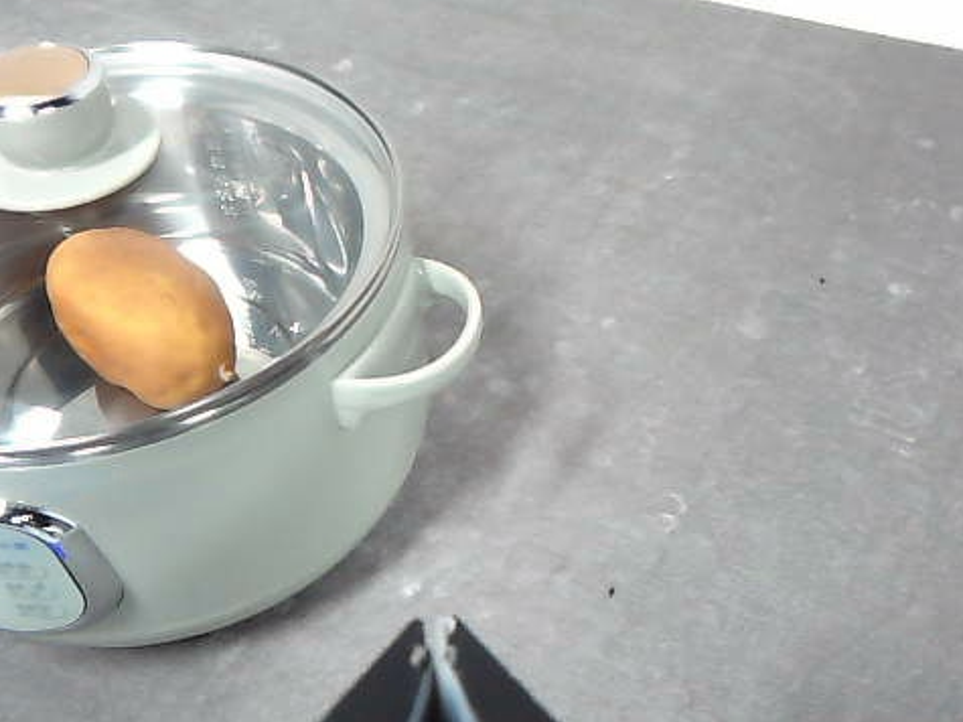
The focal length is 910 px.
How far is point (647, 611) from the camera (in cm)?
38.7
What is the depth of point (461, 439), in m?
0.45
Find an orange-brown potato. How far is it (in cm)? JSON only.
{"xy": [140, 317], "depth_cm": 36.1}
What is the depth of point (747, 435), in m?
0.44
